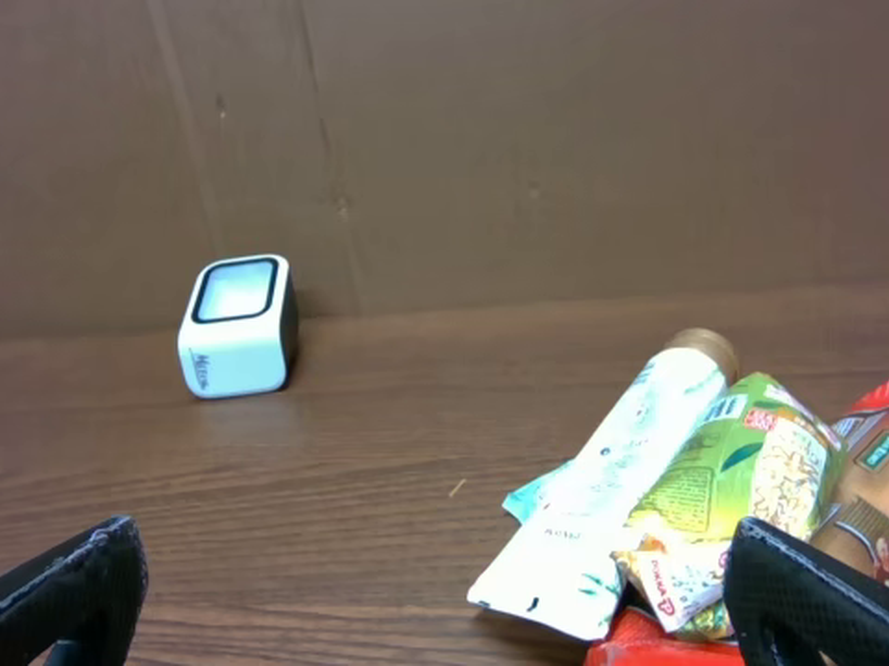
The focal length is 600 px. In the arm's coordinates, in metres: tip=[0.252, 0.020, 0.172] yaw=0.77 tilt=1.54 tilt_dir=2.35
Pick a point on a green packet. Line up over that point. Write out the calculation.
Green packet: at (760, 459)
Where the gripper would land: below the image
Error right in the image ≈ 0.127 m
Error up in the image ≈ 0.135 m
Image right, in the arm's axes = (cos(yaw), sin(yaw)) = (cos(0.77), sin(0.77)) = (0.718, 0.696)
Image up, in the arm's axes = (-sin(yaw), cos(yaw)) = (-0.696, 0.718)
Move = error right × image right + error up × image up = 0.127 × (0.718, 0.696) + 0.135 × (-0.696, 0.718) = (-0.003, 0.185) m
New position = tip + move = (0.252, 0.020) + (-0.003, 0.185) = (0.249, 0.205) m
Length of the move = √((-0.003)² + 0.185²) = 0.185 m
Lined up before the move (within 0.02 m)? 0.185 ≥ 0.02, so no
